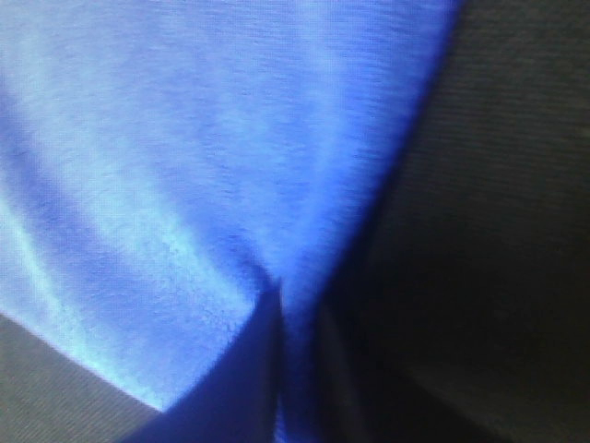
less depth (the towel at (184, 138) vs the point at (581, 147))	The point at (581, 147).
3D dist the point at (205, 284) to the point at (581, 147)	4 inches.
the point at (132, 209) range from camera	6 inches.
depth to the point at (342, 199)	5 inches.
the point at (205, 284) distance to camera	6 inches.
